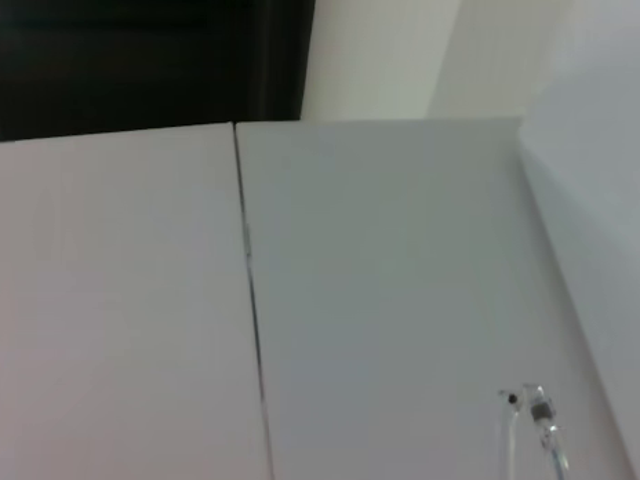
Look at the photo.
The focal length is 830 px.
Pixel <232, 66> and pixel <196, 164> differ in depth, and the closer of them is pixel <196, 164>.
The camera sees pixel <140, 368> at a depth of 840 mm.
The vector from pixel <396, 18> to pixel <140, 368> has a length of 1072 mm.
